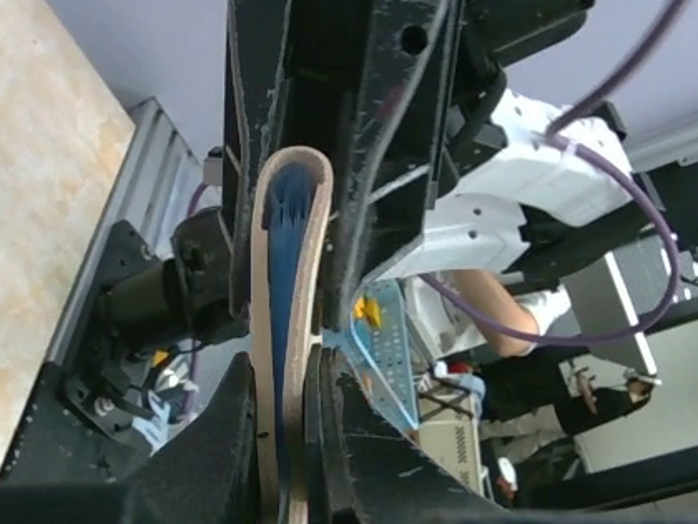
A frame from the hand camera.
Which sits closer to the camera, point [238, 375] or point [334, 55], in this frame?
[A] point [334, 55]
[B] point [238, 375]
B
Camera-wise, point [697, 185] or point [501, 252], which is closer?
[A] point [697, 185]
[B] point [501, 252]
B
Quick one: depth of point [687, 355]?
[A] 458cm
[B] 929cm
A
